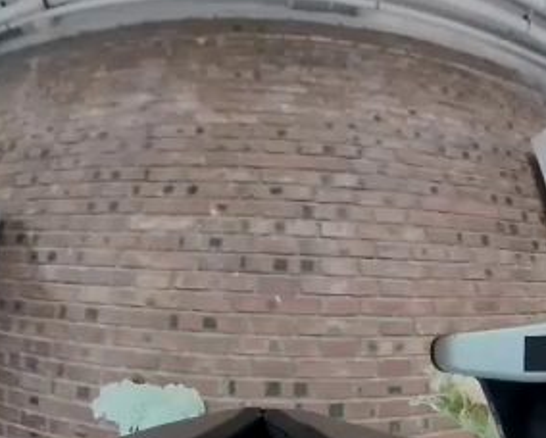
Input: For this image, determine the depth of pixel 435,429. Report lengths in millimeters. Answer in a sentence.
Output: The depth of pixel 435,429 is 653 millimeters.
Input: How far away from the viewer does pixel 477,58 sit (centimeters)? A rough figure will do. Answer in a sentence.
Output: Pixel 477,58 appears at a camera distance of 138 centimeters.
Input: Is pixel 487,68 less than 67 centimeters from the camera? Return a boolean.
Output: false
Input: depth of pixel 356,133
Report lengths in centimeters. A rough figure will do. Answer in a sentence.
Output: Pixel 356,133 is at a depth of 104 centimeters.
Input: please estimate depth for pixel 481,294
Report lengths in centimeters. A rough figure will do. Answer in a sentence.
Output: The z-distance from the camera to pixel 481,294 is 83 centimeters.
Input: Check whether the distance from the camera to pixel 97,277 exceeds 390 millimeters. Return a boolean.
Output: true
